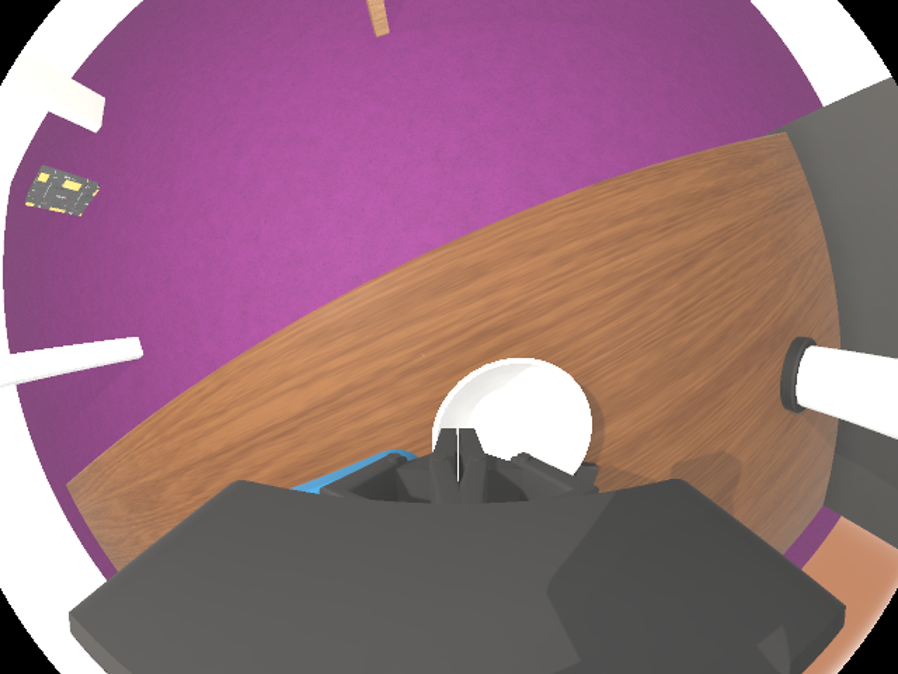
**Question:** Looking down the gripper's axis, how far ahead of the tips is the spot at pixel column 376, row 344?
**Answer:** 72 millimeters

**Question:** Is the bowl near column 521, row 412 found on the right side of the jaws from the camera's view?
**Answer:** yes

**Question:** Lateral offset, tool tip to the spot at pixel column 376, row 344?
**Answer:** left by 52 millimeters

